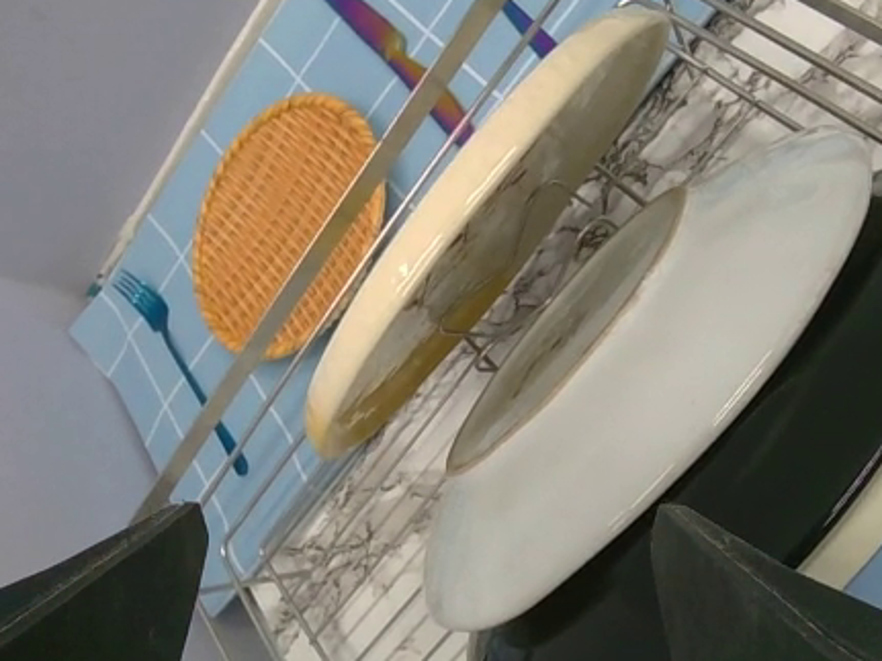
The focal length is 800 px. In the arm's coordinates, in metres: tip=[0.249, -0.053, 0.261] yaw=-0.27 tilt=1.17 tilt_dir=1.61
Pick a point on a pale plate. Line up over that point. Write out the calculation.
Pale plate: pixel (666, 334)
Where the gripper would land: (584, 536)
Offset right in the image ≈ 0.020 m
Offset up in the image ≈ 0.052 m
Image right, in the arm's axes = (cos(yaw), sin(yaw)) = (cos(-0.27), sin(-0.27)) = (0.964, -0.267)
Image up, in the arm's axes = (-sin(yaw), cos(yaw)) = (0.267, 0.964)
Move = offset right × image right + offset up × image up = 0.020 × (0.964, -0.267) + 0.052 × (0.267, 0.964) = (0.033, 0.045) m
Target = tip + move = (0.249, -0.053) + (0.033, 0.045) = (0.282, -0.008) m
Distance to move = √(0.033² + 0.045²) = 0.056 m
Lined up already (within 0.02 m)? 0.056 ≥ 0.02, so no
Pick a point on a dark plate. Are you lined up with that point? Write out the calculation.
Dark plate: pixel (584, 655)
Where the gripper would land: (584, 536)
Offset right in the image ≈ -0.003 m
Offset up in the image ≈ -0.029 m
Image right, in the arm's axes = (cos(yaw), sin(yaw)) = (cos(-0.27), sin(-0.27)) = (0.964, -0.267)
Image up, in the arm's axes = (-sin(yaw), cos(yaw)) = (0.267, 0.964)
Move = offset right × image right + offset up × image up = -0.003 × (0.964, -0.267) + (-0.029) × (0.267, 0.964) = (-0.011, -0.027) m
Target = tip + move = (0.249, -0.053) + (-0.011, -0.027) = (0.238, -0.080) m
Distance to move = √((-0.011)² + (-0.027)²) = 0.029 m
Lined up (within 0.02 m)? 0.029 ≥ 0.02, so no
